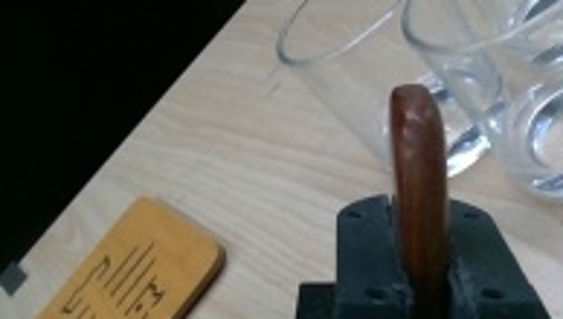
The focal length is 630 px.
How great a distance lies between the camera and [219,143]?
17.70 inches

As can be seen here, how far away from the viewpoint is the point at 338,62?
0.24 m

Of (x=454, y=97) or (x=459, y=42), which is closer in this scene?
(x=454, y=97)

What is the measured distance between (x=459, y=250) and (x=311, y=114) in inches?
12.09

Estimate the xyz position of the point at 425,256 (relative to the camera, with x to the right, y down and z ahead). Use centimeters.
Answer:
(2.0, 1.3, 8.5)

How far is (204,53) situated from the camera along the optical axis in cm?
58.9

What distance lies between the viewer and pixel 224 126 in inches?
18.17

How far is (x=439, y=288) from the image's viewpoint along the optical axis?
85 mm

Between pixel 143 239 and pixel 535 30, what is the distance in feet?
0.96

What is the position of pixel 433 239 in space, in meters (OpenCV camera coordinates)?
(0.021, 0.011, 0.085)

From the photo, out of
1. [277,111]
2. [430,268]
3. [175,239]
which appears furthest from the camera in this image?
[277,111]

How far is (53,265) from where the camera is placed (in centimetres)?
49.6

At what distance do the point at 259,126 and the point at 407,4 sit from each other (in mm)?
215

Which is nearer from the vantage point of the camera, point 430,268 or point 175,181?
point 430,268

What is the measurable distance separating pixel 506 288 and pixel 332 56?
6.77 inches

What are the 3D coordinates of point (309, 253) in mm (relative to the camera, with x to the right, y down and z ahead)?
(14, 46, 306)

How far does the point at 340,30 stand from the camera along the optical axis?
0.29m

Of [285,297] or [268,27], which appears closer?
[285,297]

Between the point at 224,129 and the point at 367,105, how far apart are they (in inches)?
8.40

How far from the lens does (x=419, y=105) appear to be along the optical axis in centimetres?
8.5

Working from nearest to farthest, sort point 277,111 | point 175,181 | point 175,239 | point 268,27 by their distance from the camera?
point 175,239 → point 277,111 → point 175,181 → point 268,27

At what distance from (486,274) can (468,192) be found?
0.19 meters

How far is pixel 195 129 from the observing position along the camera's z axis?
48.9cm
